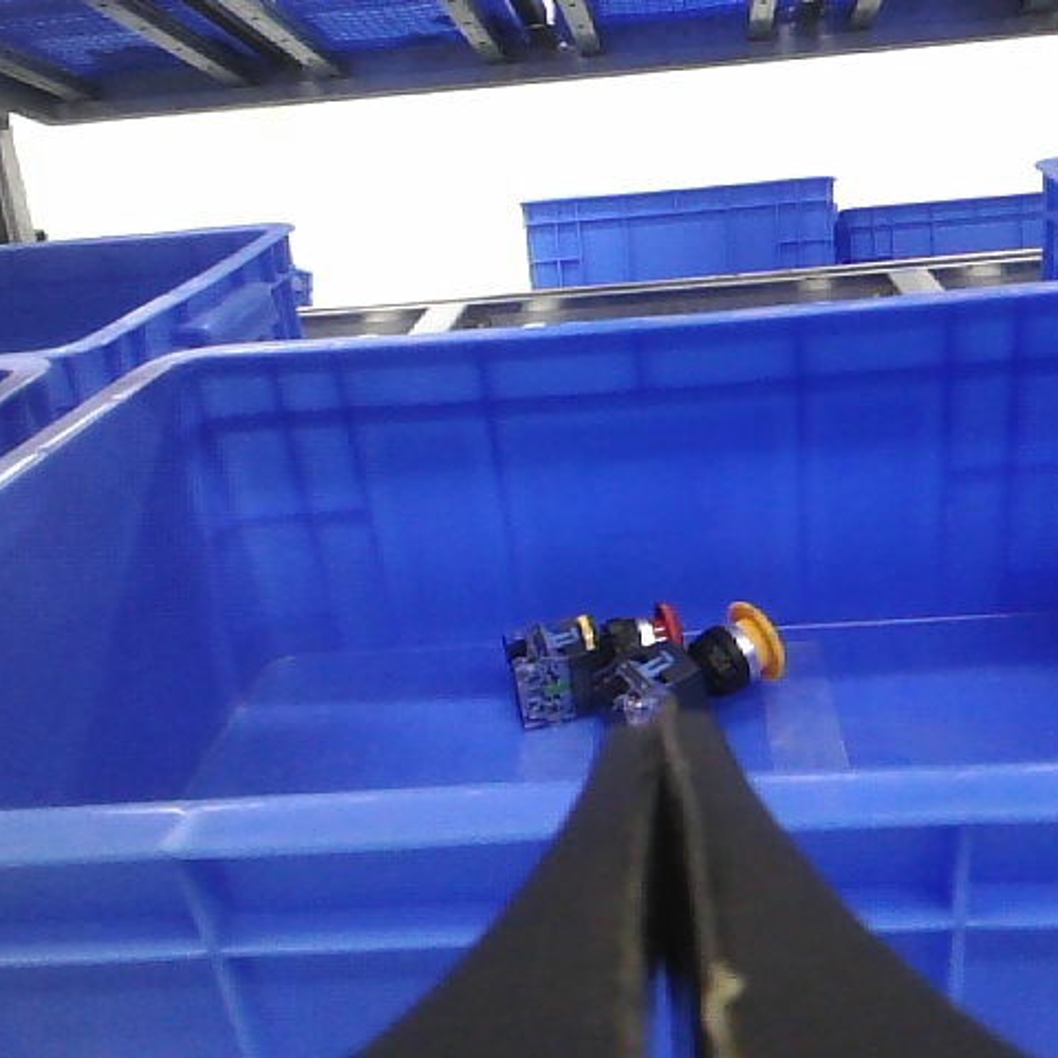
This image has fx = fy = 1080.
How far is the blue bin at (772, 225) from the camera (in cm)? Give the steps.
Real size: about 42.6 cm
Edge pixels: (530, 246), (833, 220)
Size in the image = sqrt((833 - 530)^2 + (246 - 220)^2) = 304 px
Distance from the camera = focal length * real size / size in the image = 1080 * 42.6 / 304 = 151.3 cm
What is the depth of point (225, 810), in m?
0.200
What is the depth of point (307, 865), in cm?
20.0
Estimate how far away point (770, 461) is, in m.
0.497
